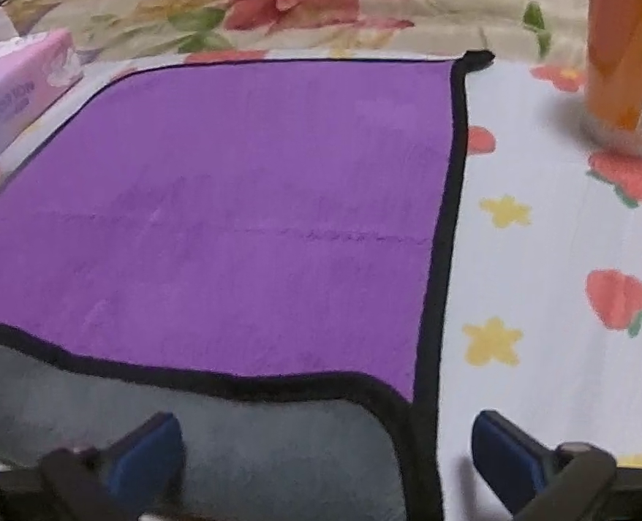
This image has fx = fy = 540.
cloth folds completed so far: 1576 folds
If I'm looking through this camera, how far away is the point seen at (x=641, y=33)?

Roughly 22.7 centimetres

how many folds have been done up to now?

1576 folds

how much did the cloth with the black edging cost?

i can't tell what it cost from a photo.

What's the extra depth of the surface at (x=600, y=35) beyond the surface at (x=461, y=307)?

Roughly 3.9 centimetres

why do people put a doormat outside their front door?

so people can wipe their shoes and keep dirt from getting inside.

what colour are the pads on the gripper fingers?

they're dark blue.

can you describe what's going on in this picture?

a purple and grey cloth with black edging is laid out on a white surface printed with strawberries and yellow flowers. there's part of a pink package on the left and an orange container on the right, with a floral fabric behind them. two dark gripper fingers with blue pads poke in from the bottom.

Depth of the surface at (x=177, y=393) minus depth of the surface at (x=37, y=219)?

Roughly -10.4 centimetres

